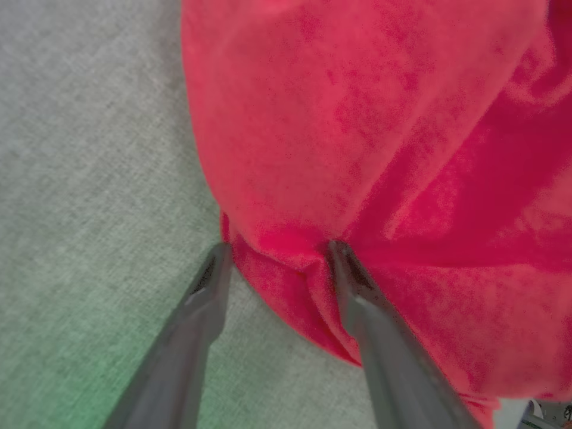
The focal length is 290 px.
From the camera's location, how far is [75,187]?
0.084 metres

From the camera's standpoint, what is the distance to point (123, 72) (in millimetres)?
88

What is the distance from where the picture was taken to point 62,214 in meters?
0.082

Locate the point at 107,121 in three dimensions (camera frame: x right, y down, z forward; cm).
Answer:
(-5.4, -2.8, 8.6)

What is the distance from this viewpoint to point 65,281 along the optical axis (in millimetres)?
82

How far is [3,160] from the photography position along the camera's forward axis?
80 mm

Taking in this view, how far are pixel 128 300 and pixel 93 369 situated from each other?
0.068 feet

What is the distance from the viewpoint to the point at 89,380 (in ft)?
0.260

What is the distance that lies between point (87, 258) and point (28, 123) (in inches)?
1.70

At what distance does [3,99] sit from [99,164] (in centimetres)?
3.4

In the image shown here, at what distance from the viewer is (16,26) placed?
0.083 metres

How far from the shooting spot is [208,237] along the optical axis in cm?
9.3

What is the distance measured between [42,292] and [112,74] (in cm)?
6.7

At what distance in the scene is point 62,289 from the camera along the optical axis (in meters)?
0.081

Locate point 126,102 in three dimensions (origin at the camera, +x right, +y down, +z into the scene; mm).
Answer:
(-49, -35, 88)

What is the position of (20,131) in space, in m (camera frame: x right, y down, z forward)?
(-0.077, -0.024, 0.081)

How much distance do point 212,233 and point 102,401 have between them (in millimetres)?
55

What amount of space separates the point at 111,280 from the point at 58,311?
0.65 inches
